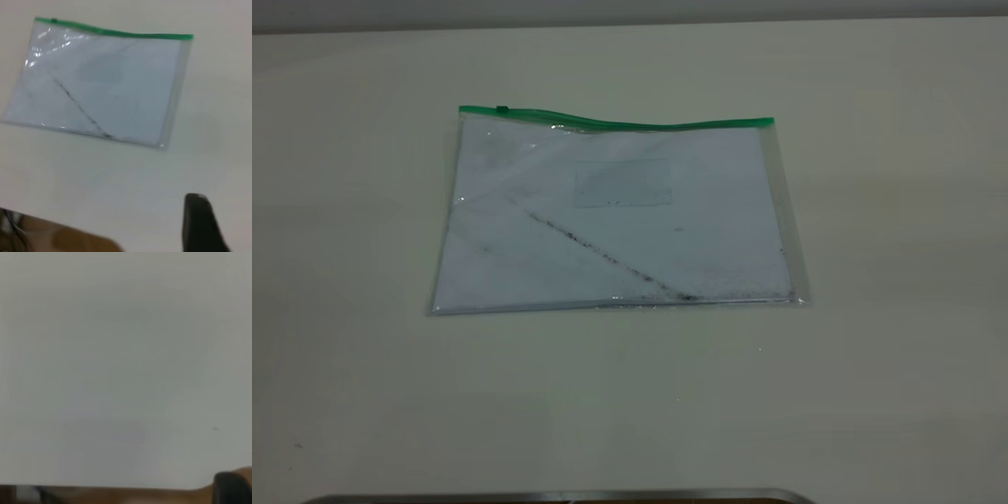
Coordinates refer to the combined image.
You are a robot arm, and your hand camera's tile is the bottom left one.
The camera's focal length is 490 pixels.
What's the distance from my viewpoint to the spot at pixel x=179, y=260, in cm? 52.2 centimetres
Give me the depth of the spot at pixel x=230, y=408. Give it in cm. 48.2 centimetres
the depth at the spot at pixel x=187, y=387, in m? 0.486 metres
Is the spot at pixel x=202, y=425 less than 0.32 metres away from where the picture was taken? no
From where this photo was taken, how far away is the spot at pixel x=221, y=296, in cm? 51.3 centimetres
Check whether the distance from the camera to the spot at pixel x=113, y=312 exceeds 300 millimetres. yes
